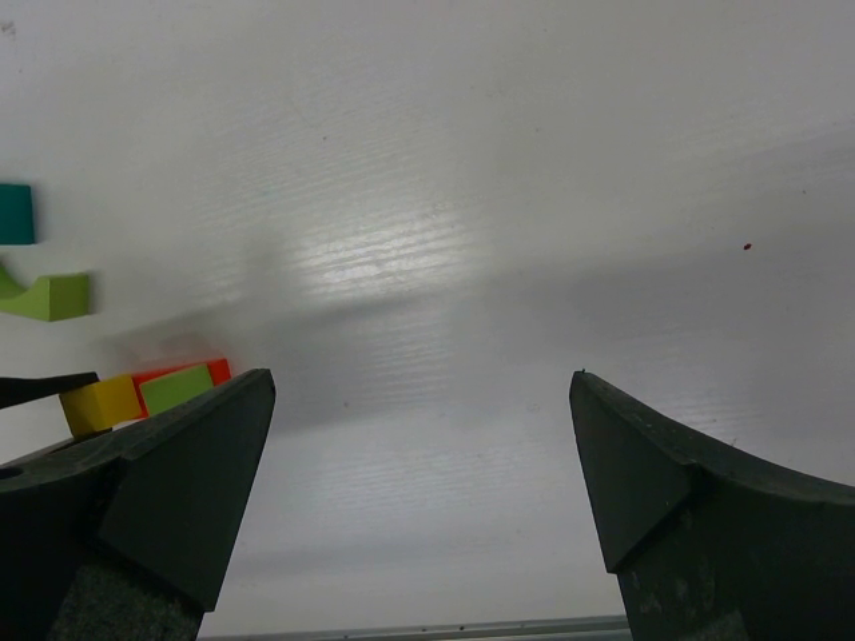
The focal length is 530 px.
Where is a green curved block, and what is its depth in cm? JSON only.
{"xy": [55, 297], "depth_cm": 29.0}
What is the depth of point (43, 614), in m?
0.069
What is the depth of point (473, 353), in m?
0.266
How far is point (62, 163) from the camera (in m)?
0.299
